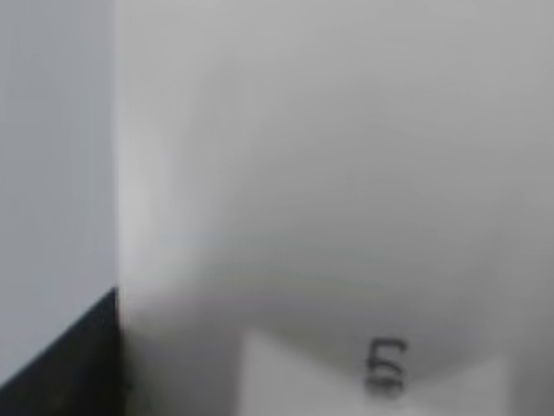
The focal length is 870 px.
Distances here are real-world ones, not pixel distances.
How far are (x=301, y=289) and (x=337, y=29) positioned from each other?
0.096ft

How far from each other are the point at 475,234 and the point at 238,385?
0.032 meters

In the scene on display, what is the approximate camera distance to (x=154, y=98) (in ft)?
0.320

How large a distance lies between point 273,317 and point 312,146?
2.0 centimetres

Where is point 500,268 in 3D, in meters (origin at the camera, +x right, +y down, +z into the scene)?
(0.025, 0.007, 0.095)

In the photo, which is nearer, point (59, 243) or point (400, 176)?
point (400, 176)

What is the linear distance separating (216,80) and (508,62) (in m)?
0.032

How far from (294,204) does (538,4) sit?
1.36 inches

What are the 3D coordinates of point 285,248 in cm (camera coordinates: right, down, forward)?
(0.1, 0.5, 9.8)

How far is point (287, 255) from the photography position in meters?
0.098

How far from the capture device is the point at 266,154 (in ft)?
0.317

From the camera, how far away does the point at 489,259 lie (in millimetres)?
95

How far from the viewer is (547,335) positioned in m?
0.096

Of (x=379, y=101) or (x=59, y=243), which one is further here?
(x=59, y=243)

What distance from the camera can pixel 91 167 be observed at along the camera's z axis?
0.133 metres

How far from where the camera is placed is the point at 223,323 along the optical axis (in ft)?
0.332

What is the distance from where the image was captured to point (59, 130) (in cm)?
13.2

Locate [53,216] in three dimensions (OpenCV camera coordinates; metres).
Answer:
(-0.033, 0.001, 0.136)

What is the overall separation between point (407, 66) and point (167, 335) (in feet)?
0.135

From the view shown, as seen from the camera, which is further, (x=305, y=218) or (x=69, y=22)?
(x=69, y=22)

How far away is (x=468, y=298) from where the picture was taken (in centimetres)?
9.6
